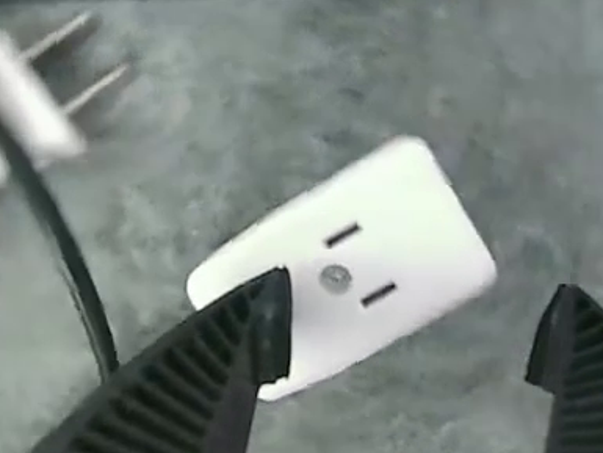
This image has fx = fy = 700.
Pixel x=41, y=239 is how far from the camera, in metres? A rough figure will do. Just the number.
0.14
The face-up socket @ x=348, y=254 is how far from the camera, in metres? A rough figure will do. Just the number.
0.12
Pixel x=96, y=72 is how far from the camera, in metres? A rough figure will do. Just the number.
0.13
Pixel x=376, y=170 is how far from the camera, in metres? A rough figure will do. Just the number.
0.12
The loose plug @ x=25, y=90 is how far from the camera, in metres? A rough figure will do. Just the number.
0.13
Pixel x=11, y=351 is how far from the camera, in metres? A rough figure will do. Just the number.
0.14
